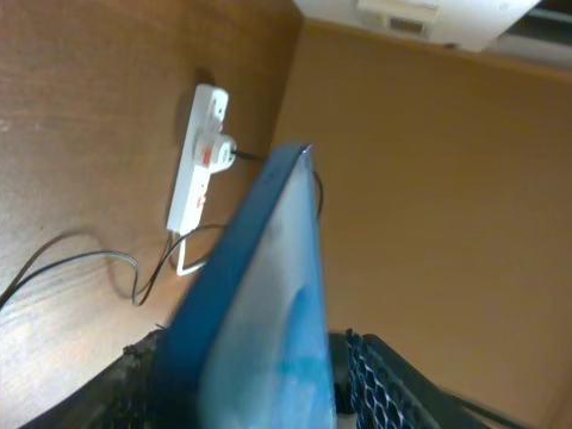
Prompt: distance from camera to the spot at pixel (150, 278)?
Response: 546 millimeters

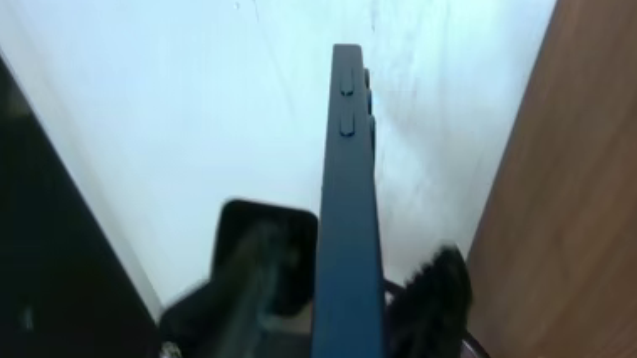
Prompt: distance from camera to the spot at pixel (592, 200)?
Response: 415 millimeters

